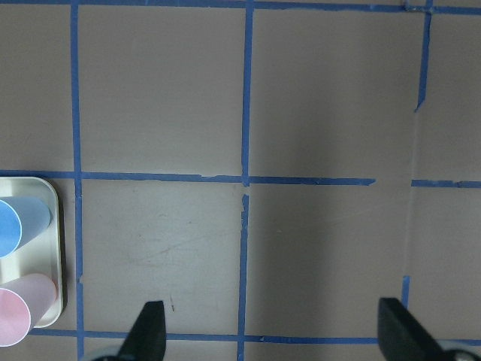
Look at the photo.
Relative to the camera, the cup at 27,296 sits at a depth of 439 millimetres.
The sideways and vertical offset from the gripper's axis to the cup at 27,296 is 286 millimetres left and 118 millimetres down.
